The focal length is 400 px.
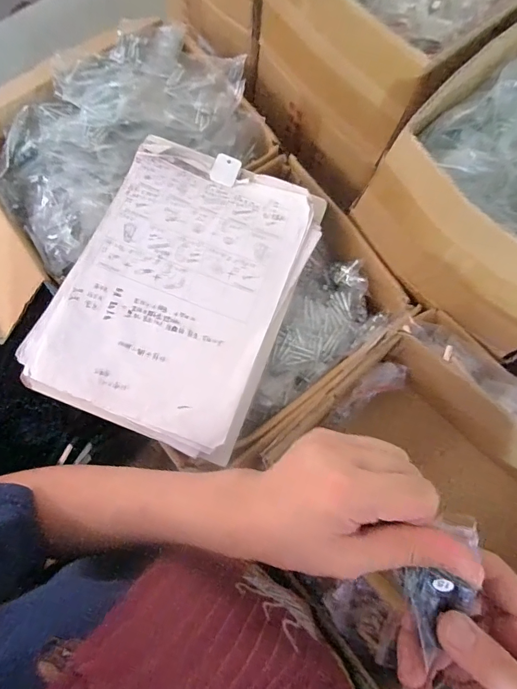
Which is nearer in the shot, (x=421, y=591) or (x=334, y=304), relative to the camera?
(x=421, y=591)

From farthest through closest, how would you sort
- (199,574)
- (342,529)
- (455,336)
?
(455,336)
(199,574)
(342,529)

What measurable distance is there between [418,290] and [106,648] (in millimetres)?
431

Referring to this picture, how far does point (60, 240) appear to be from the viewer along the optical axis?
454 mm

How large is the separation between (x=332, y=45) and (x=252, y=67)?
172mm

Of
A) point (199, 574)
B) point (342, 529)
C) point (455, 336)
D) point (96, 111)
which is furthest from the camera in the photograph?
point (96, 111)

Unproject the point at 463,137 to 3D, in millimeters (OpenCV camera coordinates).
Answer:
(198, -200, 432)

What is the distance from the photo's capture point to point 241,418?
1.296ft

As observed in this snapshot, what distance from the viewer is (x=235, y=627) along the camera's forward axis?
0.23m

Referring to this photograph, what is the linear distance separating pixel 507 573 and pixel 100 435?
456 millimetres

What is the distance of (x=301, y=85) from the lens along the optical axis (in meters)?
0.54

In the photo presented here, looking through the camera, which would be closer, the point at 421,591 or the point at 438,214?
the point at 421,591

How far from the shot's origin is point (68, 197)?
0.48 meters

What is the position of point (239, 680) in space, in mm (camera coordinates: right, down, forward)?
(-11, 181, 198)

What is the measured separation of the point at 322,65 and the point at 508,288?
332 millimetres

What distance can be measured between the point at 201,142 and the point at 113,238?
0.17 m

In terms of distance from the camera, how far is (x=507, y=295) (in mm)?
398

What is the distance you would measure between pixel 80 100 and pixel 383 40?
13.81 inches

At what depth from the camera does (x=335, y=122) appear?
0.54m

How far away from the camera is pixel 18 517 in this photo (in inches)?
10.21

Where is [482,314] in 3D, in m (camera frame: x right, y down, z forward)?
(0.223, -0.027, 0.429)

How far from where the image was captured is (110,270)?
0.42 meters

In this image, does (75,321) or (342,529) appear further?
(75,321)
